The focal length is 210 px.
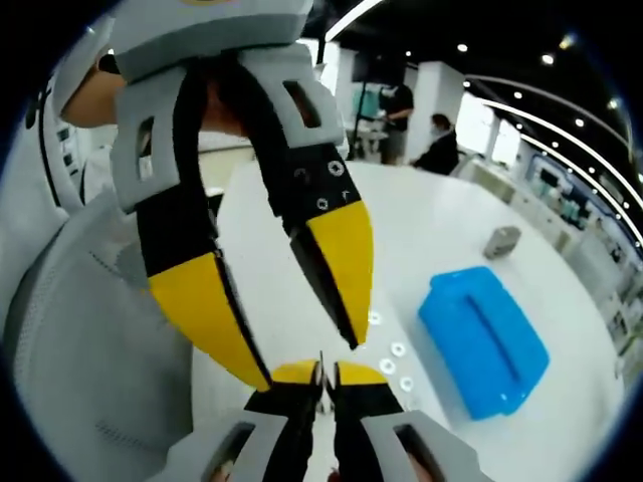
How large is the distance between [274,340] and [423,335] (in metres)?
0.159

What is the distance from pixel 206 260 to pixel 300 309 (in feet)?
0.585

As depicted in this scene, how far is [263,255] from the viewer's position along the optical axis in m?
0.277

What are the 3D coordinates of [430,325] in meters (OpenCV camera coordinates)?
(0.116, 0.079, 0.202)

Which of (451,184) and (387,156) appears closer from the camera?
(451,184)

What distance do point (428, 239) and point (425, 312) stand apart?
19.4cm

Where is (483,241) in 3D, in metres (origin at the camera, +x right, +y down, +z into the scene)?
(0.372, -0.029, 0.394)

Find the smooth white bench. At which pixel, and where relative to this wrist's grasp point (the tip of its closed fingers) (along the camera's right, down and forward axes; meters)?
[442,232], offset (0.240, -0.106, 0.264)

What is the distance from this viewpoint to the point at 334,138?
0.213ft

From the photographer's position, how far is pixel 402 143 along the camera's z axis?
6.903 feet

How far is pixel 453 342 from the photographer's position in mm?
166

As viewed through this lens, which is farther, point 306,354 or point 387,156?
point 387,156

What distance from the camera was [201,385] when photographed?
0.136m

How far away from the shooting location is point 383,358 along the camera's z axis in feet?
0.603

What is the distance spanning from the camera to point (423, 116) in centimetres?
277.2

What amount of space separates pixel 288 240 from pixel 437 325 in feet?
0.748

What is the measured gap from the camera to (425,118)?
2.748 m

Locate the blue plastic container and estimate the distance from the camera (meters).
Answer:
(483, 341), 0.194 meters

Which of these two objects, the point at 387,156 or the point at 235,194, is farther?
the point at 387,156
